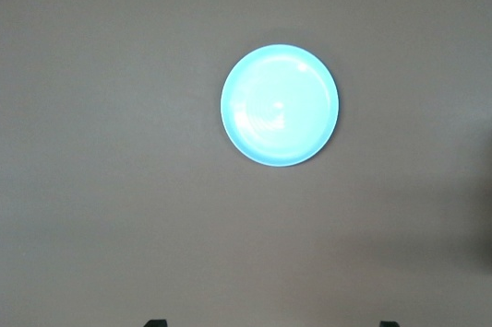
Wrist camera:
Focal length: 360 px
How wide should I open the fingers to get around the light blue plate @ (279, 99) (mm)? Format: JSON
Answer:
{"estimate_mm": 185}
